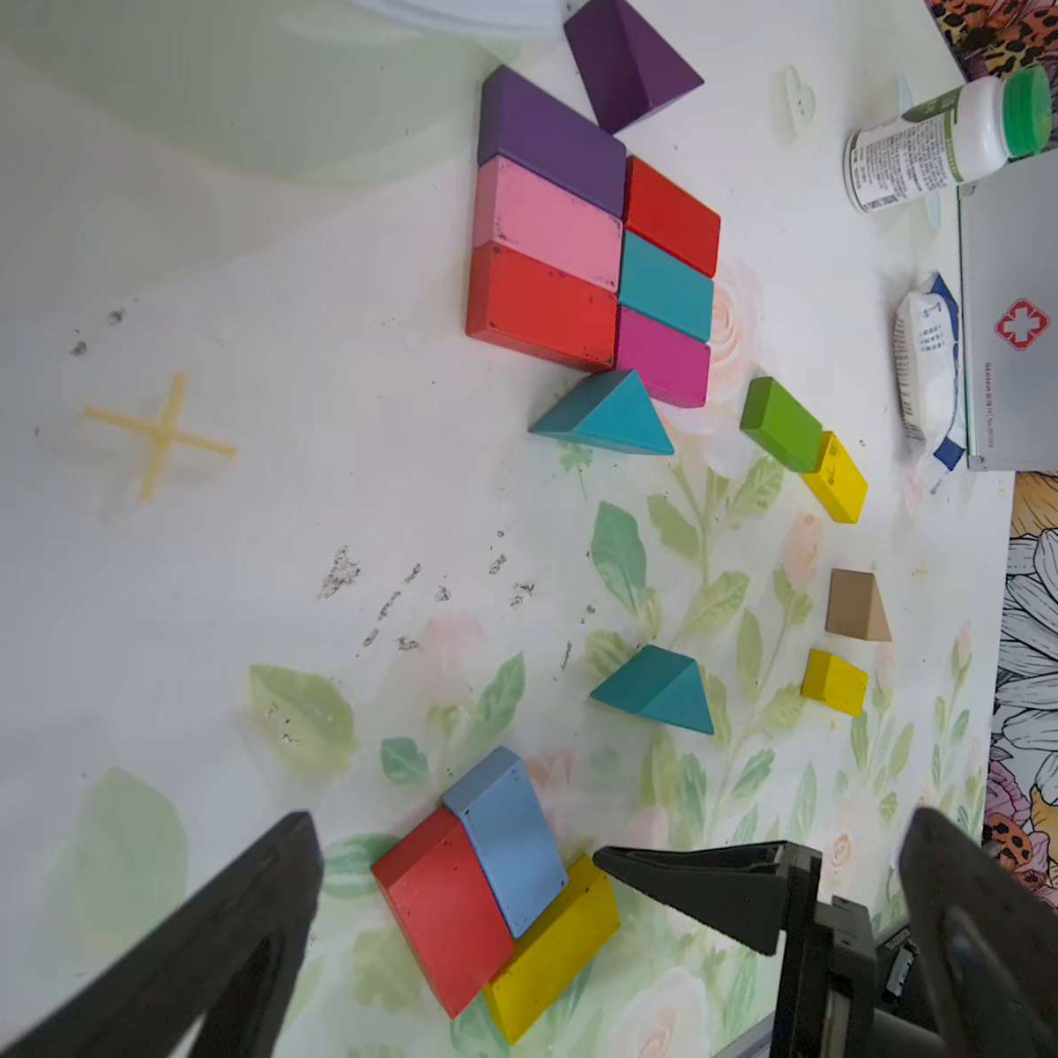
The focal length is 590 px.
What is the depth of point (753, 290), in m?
0.336
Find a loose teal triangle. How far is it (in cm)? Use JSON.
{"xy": [655, 689], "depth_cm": 25.9}
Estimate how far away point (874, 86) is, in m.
0.420
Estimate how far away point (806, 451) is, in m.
0.355
